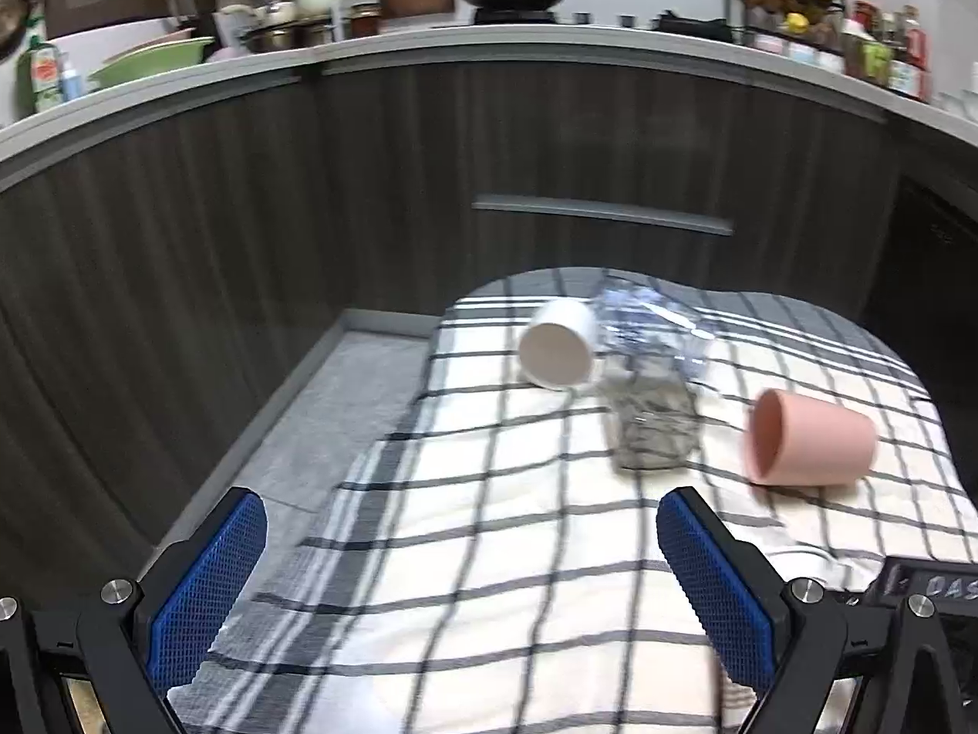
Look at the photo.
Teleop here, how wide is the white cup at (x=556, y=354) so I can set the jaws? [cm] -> 7 centimeters
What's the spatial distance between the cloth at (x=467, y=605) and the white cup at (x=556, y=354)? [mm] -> 219 millimeters
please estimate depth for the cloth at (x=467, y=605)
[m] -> 0.26 meters
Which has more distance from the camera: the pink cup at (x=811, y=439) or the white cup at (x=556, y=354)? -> the white cup
